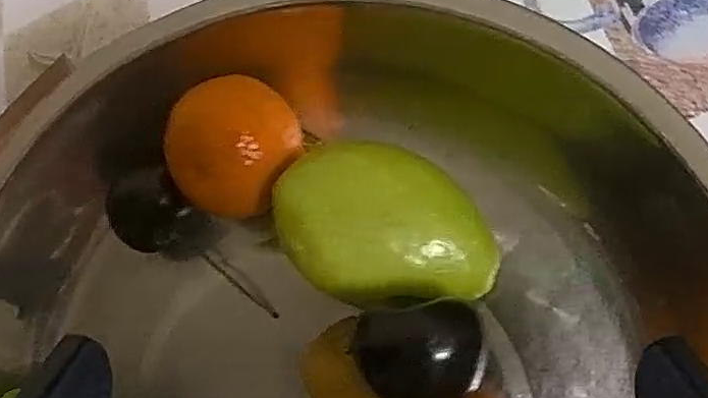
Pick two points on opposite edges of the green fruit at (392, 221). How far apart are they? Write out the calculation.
Actual size ~ 4.7 cm
Edge pixels: (276, 229), (481, 215)
Size in pixels = sqrt((481 - 276)**2 + (229 - 215)**2) = 205 px
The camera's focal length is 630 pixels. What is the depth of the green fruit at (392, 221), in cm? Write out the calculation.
Depth = focal length * actual size / size in pixels = 630 * 4.7 / 205 = 14.4 cm
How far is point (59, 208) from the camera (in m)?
0.173
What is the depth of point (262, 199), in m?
0.154
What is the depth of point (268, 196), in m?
0.154
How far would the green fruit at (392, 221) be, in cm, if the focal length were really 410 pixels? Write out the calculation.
Depth = focal length * actual size / size in pixels = 410 * 4.7 / 205 = 9.4 cm
